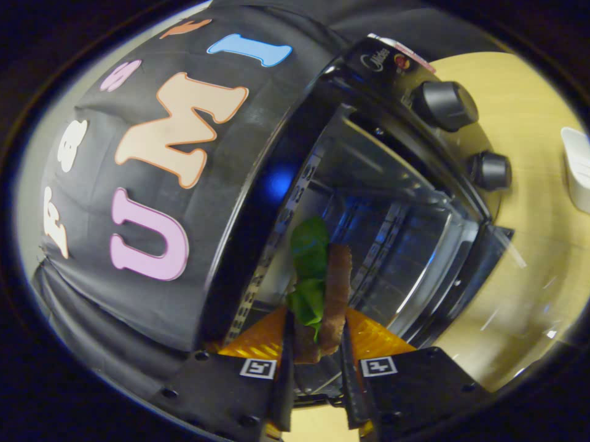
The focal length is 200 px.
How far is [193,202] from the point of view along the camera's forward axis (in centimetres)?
50.8

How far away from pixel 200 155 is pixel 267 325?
1.705 feet

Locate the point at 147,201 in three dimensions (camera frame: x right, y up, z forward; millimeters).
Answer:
(-429, 68, 463)

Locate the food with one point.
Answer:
(322, 288)

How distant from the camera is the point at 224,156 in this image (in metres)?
0.50

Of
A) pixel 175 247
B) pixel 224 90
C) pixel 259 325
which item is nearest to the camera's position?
pixel 259 325

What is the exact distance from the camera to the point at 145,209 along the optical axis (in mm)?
467

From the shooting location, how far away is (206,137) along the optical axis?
0.46 m

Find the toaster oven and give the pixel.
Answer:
(386, 202)

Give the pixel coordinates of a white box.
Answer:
(583, 172)

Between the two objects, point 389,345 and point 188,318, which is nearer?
point 389,345

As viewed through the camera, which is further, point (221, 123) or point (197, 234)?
point (197, 234)

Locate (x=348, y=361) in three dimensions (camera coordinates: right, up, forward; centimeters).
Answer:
(2.1, -7.0, 6.5)

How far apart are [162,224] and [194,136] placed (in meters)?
0.29

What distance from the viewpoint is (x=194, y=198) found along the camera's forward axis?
0.51 meters

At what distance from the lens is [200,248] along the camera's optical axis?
1.805 ft

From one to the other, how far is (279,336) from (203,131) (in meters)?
0.56

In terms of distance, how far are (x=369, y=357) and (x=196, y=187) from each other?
1.825 ft

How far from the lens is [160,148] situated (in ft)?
1.40

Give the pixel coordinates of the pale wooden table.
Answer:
[534,245]

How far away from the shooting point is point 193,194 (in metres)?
0.50
